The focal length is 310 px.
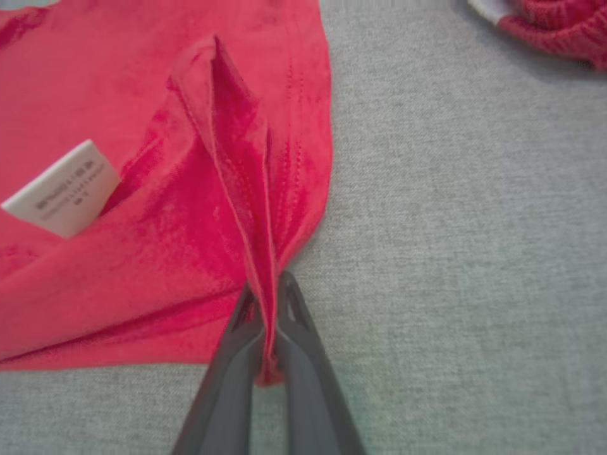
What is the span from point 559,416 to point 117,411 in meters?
0.132

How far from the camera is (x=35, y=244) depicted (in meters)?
0.111

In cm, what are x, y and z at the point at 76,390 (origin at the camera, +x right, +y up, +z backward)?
(-7.8, -5.6, -9.4)

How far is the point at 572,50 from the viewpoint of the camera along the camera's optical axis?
0.411ft

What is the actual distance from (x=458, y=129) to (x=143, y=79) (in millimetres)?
138

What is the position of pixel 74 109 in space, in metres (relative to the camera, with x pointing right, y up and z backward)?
(-0.110, 0.057, -0.141)

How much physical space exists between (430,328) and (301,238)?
4.9 centimetres

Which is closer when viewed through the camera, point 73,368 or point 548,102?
point 73,368

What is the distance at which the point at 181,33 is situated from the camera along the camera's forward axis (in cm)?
15.5

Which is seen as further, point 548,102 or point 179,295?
point 548,102

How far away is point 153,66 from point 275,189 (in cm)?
9.5

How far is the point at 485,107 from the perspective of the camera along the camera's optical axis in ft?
0.427

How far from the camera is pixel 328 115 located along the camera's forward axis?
5.09 inches

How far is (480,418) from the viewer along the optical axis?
0.089 metres

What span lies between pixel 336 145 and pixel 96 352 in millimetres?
116

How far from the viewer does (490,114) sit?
0.129 m

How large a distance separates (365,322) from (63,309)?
0.338ft

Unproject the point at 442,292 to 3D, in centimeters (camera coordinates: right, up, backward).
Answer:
(4.3, -2.0, -10.2)

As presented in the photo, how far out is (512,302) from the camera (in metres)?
0.101

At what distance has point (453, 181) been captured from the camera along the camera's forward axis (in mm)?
117

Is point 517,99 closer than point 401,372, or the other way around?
point 401,372
